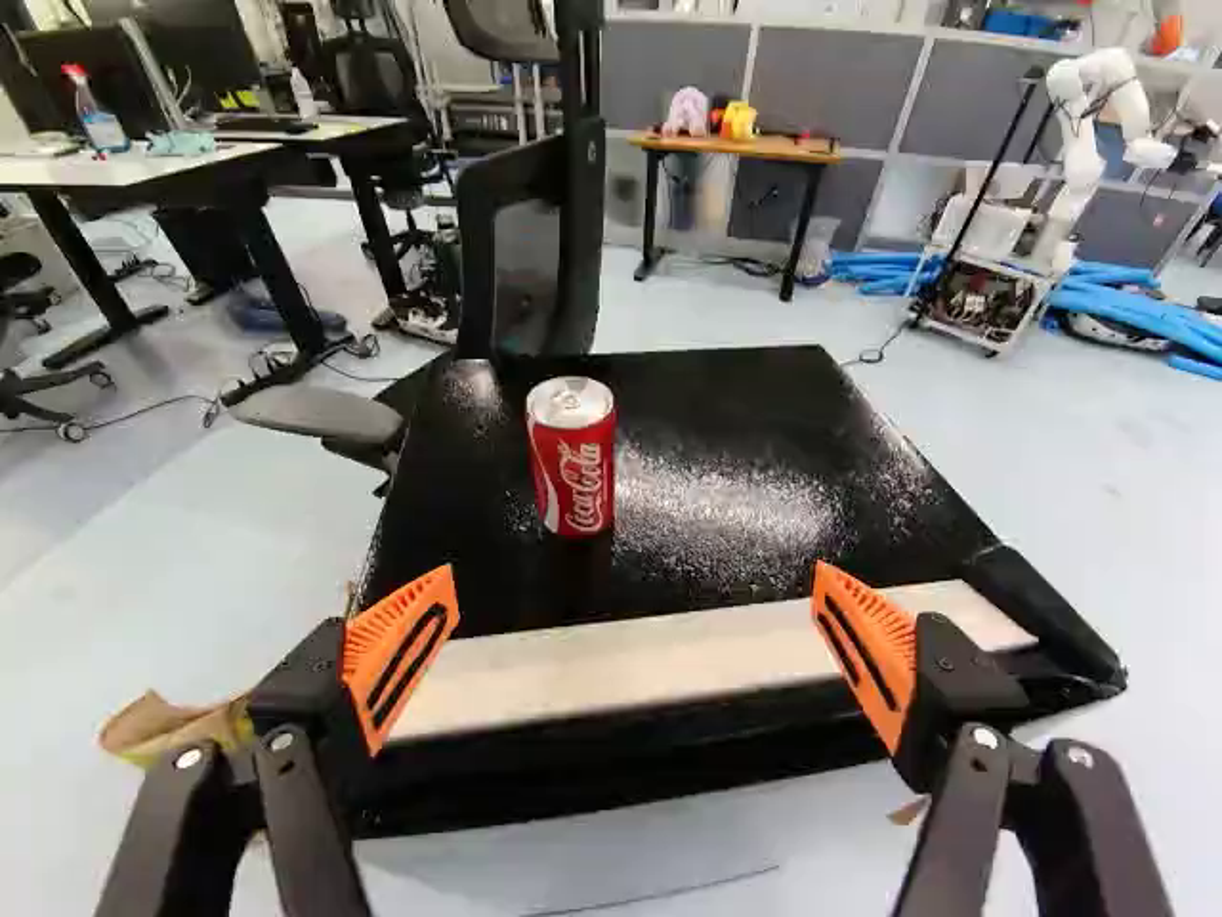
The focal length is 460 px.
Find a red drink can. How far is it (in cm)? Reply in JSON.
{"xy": [569, 409], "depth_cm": 28.2}
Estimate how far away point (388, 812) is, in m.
0.248
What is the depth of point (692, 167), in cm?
279.2
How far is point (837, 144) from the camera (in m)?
2.422
